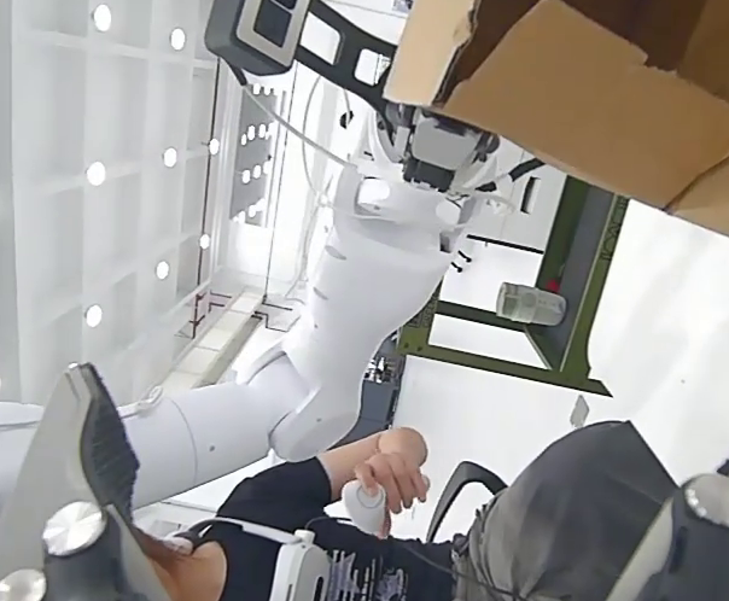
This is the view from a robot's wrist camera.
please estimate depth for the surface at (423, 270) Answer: It's about 17.0 in away.
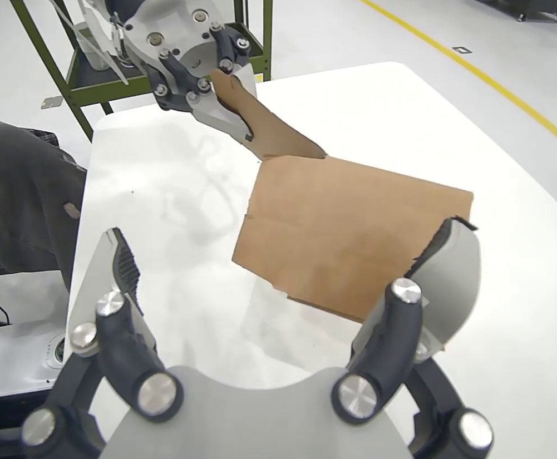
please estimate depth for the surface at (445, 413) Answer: It's about 2.8 in away.
